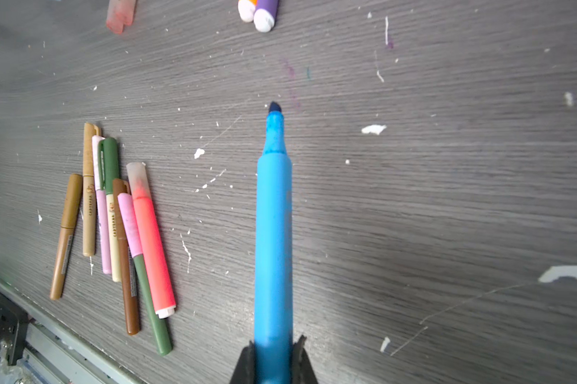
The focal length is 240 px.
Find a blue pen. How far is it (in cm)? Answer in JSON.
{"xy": [272, 245], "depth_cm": 8.9}
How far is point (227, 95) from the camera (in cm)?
19.7
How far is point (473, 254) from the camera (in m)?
0.119
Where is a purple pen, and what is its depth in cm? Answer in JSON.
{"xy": [263, 24], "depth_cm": 17.7}
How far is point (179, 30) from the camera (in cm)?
22.9
